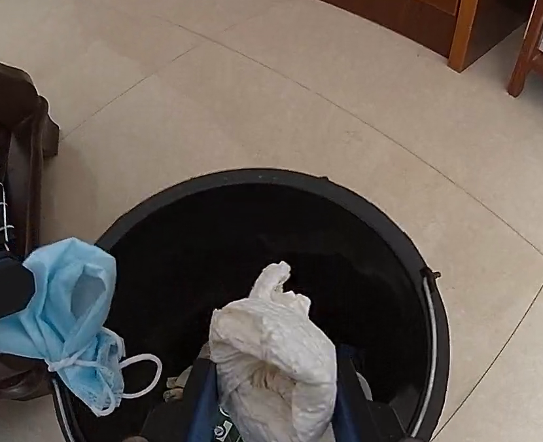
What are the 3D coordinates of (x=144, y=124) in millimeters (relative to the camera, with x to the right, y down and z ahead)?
(-225, -175, 679)

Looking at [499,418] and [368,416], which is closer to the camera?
[368,416]

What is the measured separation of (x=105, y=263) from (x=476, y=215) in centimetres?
51.8

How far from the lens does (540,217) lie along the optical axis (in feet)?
1.655

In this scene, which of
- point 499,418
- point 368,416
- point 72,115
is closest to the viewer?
point 368,416

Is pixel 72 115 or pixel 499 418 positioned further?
pixel 72 115

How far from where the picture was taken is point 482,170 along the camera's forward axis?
1.825ft

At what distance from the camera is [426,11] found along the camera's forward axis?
0.656 metres

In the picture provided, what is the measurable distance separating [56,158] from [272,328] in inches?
28.15

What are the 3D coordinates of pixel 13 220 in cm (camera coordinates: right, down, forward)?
(-35.8, -1.0, 47.7)

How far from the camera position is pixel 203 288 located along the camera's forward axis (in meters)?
0.367

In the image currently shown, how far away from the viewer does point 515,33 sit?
76.4 cm

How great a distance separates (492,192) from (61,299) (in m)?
0.578

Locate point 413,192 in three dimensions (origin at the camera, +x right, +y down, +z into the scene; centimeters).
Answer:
(20.0, -4.4, 54.6)

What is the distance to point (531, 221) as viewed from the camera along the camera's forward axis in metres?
0.502

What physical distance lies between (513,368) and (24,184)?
713 mm

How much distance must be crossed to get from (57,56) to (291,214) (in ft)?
3.090

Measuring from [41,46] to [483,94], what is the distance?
1.129m

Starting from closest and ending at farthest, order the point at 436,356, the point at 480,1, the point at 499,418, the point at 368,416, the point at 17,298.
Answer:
1. the point at 368,416
2. the point at 17,298
3. the point at 436,356
4. the point at 499,418
5. the point at 480,1

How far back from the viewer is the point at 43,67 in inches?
34.57

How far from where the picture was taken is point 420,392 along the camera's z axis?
0.190 meters

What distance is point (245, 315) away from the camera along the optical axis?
10.7cm

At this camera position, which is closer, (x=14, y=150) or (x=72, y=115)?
(x=14, y=150)
